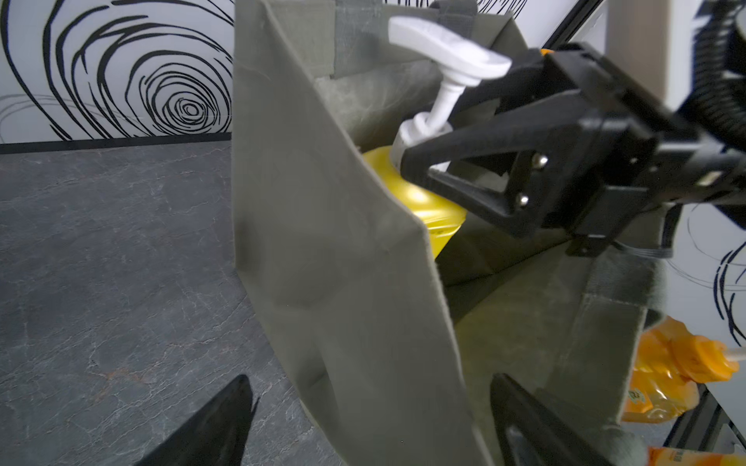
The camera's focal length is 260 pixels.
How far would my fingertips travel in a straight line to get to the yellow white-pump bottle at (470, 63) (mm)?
Approx. 128mm

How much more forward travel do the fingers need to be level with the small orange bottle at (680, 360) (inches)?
Approx. 4.0in

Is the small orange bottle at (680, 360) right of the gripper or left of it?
Right

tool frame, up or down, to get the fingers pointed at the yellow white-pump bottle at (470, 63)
Up

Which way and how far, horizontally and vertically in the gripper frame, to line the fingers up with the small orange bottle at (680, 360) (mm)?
281mm right; 113mm down

